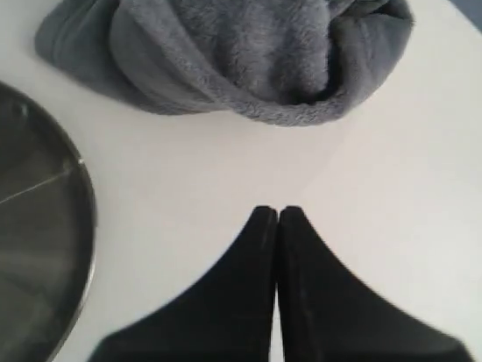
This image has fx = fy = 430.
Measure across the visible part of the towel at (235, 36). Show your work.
Real size ≈ 26.2 cm
Edges: (36, 36), (408, 36)
Size in pixels = 408 - 36 = 372 px
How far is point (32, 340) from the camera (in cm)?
29.6
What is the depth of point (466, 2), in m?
0.88
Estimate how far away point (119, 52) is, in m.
0.30
